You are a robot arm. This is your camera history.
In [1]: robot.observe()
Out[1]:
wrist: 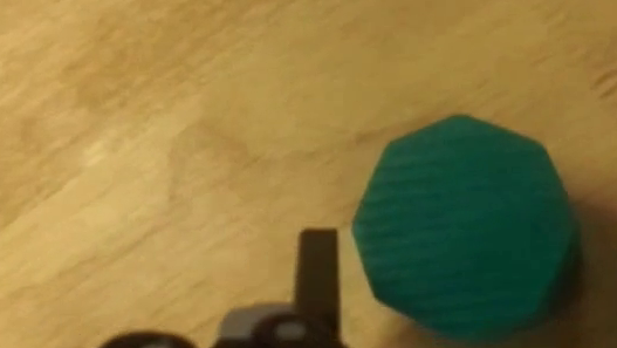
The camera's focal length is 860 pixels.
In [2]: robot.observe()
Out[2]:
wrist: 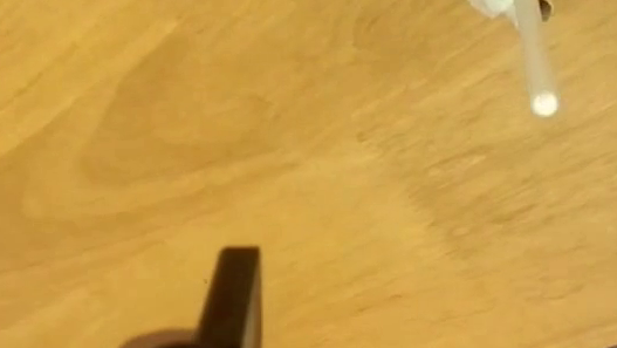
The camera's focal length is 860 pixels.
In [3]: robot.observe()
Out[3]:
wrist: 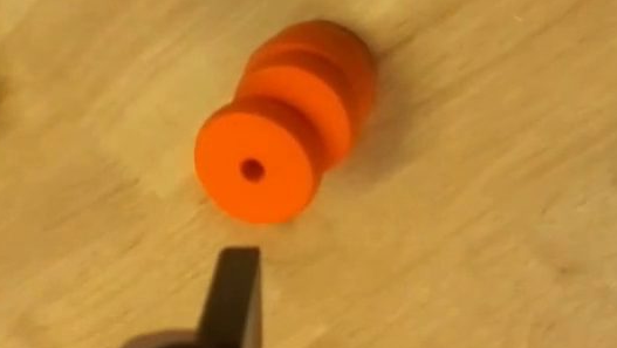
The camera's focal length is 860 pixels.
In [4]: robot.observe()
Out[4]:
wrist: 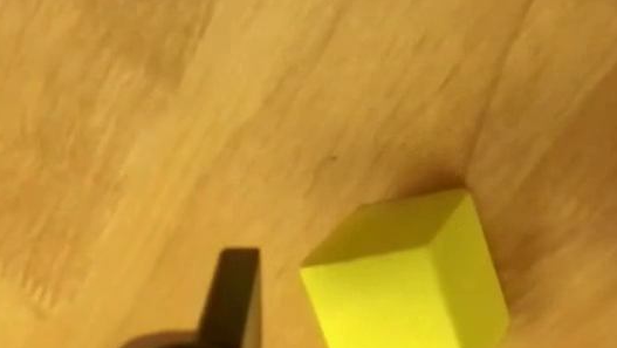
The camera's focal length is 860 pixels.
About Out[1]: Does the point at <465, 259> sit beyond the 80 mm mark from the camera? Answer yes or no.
yes

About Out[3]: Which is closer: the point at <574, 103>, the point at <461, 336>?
point at <574, 103>

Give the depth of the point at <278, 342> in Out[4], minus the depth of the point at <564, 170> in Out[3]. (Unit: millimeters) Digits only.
-38

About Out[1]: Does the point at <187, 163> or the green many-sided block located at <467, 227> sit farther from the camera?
point at <187, 163>

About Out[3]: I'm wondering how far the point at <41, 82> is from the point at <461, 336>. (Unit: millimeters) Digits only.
171

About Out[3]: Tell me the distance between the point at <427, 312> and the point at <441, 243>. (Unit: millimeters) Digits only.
29

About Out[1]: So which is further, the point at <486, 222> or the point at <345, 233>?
point at <345, 233>

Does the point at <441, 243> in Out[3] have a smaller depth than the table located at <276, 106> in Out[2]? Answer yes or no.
yes

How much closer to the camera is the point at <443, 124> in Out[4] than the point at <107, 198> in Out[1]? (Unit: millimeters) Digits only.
33

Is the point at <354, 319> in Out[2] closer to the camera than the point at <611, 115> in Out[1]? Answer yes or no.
no

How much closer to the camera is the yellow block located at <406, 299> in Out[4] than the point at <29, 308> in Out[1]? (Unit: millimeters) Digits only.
47

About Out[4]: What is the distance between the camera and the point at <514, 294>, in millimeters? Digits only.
194

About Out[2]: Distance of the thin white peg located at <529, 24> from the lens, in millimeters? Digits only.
243

